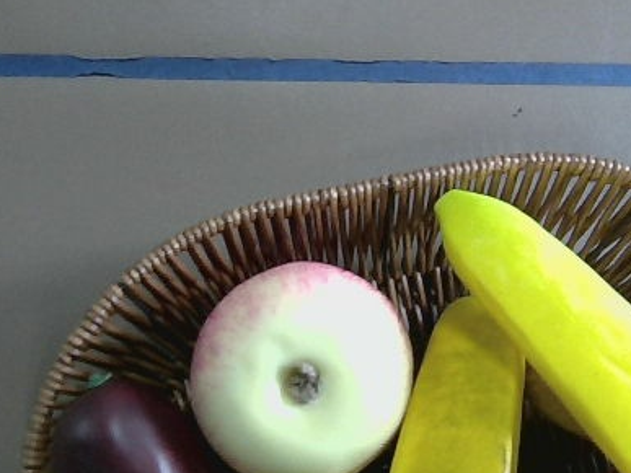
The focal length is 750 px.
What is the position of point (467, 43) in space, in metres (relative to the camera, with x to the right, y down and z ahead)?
(0.067, -0.086, 0.348)

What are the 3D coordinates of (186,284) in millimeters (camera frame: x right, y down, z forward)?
(-51, 19, 292)

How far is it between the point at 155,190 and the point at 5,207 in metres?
0.065

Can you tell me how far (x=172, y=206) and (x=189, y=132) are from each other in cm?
3.3

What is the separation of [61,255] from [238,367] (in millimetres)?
116

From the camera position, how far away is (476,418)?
24.6 centimetres

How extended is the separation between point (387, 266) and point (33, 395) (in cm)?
16.0

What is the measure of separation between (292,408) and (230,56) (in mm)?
166

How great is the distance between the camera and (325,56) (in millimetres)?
340

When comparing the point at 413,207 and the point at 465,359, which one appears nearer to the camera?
the point at 465,359

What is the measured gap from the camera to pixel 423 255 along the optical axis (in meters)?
0.321

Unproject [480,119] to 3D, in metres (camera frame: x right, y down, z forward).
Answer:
(0.072, -0.051, 0.345)

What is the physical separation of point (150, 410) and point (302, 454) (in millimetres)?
55

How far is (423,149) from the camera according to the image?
34.1cm

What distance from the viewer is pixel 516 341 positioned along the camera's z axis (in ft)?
0.838

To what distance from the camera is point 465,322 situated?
27.2 cm

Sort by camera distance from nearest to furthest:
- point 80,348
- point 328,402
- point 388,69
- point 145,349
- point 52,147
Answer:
point 328,402 < point 80,348 < point 145,349 < point 52,147 < point 388,69

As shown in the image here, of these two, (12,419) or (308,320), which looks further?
(12,419)

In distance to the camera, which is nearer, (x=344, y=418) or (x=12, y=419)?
(x=344, y=418)

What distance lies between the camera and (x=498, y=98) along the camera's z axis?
0.347m

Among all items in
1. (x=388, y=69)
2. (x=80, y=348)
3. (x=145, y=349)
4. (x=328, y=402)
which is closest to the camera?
(x=328, y=402)

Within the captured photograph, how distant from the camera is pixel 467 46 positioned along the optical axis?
348 millimetres

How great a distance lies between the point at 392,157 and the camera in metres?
0.339
